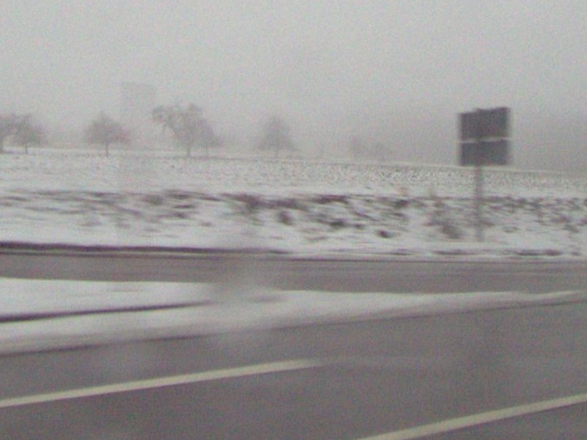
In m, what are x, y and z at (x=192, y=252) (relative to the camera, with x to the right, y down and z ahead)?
(-1.87, 0.58, 15.69)

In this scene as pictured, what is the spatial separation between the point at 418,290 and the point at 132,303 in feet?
12.6

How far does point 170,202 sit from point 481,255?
286 inches

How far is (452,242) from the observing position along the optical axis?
18172 millimetres

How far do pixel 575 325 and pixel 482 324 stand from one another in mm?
1062

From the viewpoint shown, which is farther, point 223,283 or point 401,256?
point 401,256

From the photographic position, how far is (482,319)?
9.51m

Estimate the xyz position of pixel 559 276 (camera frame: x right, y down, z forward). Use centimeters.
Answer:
(413, 83, 1389)

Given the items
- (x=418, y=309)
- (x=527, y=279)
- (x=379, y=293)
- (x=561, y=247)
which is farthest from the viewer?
(x=561, y=247)

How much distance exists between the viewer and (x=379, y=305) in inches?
387

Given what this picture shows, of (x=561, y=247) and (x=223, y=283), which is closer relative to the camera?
(x=223, y=283)

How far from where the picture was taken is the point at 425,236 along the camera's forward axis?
66.7 feet

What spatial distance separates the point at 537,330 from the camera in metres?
8.97

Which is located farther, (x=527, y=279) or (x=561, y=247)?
(x=561, y=247)

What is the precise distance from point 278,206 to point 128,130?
12110mm

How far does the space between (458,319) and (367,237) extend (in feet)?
28.2

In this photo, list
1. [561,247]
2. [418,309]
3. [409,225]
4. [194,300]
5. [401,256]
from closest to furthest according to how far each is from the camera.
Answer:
[194,300], [418,309], [401,256], [561,247], [409,225]

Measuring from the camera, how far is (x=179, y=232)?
711 inches

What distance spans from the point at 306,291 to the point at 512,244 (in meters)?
9.40

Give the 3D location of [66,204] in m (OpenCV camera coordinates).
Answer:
(-5.27, -0.34, 19.44)

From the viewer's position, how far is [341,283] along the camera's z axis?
37.8ft

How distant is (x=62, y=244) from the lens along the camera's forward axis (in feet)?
51.5

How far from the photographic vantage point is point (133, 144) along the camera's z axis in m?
9.23
